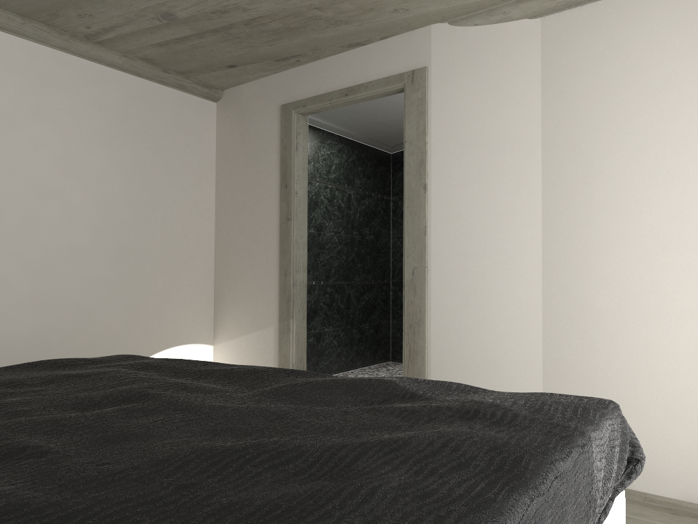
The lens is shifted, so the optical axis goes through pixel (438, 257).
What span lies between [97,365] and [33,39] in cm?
280

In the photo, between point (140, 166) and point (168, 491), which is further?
point (140, 166)

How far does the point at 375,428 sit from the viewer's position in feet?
4.47

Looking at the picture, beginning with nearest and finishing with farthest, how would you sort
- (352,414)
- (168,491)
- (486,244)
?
(168,491) < (352,414) < (486,244)

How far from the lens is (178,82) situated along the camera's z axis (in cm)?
491

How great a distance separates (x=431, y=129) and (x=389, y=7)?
0.78m

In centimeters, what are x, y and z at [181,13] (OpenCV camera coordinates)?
(-162, -154, 376)

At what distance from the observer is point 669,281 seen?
309 centimetres

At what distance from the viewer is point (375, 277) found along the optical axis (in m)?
7.67

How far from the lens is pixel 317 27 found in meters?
3.96

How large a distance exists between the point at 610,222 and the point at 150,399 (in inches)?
97.4

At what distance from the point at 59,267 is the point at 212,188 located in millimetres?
1506

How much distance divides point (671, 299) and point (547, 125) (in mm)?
1225

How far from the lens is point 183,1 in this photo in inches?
141

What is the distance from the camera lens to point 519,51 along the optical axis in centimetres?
363

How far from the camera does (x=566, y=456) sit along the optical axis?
1202 mm

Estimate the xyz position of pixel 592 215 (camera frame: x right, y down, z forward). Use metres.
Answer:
(0.87, -0.24, 3.35)

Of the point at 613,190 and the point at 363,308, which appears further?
the point at 363,308

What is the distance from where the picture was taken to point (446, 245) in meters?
3.82

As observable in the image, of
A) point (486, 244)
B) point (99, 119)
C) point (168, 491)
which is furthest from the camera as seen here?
point (99, 119)

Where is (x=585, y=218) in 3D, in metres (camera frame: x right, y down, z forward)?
(0.83, -0.22, 3.38)

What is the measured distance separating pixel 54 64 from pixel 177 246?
158 centimetres

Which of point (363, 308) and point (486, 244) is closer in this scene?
point (486, 244)
